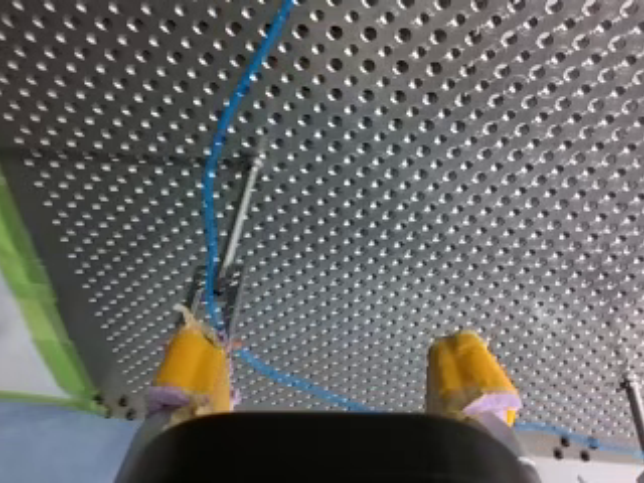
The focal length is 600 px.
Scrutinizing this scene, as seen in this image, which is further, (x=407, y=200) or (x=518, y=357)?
(x=518, y=357)

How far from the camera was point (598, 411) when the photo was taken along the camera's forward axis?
2.015 feet

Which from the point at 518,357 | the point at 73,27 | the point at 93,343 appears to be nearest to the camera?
the point at 73,27

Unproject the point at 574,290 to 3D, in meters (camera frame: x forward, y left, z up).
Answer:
(0.495, -0.206, -0.040)

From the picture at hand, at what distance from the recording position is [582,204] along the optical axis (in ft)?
1.411

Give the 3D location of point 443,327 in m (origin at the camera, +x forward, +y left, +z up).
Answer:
(0.545, -0.110, -0.077)

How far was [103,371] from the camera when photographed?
2.178ft

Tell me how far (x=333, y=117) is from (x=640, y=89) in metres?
0.187

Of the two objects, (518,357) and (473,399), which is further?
(518,357)

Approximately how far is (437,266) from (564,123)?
0.153 m

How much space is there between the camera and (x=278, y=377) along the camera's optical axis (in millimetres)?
633

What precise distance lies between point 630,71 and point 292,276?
29.3 cm

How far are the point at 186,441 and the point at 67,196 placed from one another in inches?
17.45

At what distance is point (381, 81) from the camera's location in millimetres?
382

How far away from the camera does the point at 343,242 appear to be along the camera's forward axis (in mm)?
483

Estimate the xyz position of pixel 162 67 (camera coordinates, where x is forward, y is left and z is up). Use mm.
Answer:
(393, 103, 111)

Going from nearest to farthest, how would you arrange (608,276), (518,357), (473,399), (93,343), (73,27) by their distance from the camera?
(473,399) < (73,27) < (608,276) < (518,357) < (93,343)

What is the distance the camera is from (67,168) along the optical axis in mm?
458

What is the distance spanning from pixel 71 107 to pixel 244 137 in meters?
0.121

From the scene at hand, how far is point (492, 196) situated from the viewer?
17.10 inches

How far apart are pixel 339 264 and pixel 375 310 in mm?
64

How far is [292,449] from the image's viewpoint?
7.8 centimetres

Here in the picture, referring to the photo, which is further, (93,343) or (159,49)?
(93,343)
